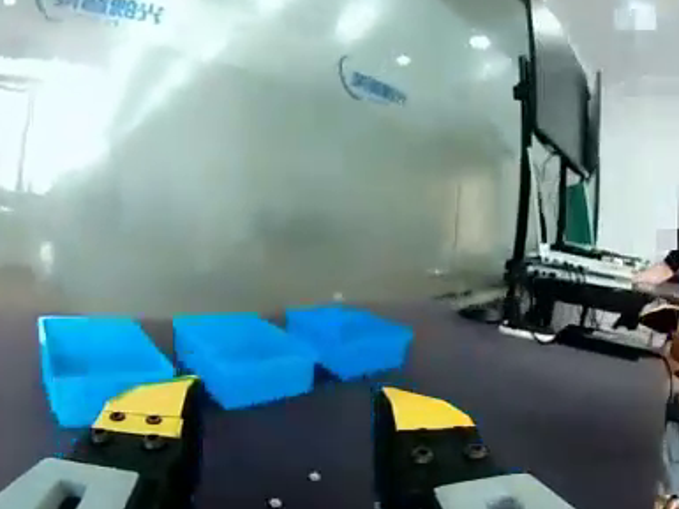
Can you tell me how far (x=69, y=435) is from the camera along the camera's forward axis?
22.4cm

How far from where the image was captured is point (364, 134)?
33.28 inches

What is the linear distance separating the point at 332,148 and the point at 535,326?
576 mm

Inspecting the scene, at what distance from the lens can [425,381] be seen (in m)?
0.463

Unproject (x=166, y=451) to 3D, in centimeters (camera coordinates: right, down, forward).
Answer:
(-3.7, 4.6, 7.0)

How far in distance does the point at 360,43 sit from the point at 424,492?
0.921m

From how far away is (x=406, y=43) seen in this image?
0.911 meters

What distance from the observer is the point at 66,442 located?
21.3 centimetres

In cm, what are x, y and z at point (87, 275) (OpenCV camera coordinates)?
(-39.9, 4.1, 50.1)

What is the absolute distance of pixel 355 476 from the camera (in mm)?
262

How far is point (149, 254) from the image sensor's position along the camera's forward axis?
0.567 meters

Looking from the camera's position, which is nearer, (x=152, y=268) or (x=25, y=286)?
(x=25, y=286)

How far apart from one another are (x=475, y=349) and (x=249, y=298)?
16.90 inches

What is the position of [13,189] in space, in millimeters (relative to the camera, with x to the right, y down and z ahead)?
(-483, -89, 396)

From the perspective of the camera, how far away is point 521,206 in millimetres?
942

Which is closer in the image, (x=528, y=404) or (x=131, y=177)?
(x=528, y=404)

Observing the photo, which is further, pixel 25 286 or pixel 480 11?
pixel 480 11

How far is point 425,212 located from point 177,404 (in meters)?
1.018

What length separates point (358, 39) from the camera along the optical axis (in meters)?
0.795

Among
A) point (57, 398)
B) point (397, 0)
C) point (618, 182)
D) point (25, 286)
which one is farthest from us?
point (618, 182)

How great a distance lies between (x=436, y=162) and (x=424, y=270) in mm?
316

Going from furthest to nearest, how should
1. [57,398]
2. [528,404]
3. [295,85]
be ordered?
[295,85], [528,404], [57,398]

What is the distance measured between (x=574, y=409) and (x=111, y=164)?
73.8 cm
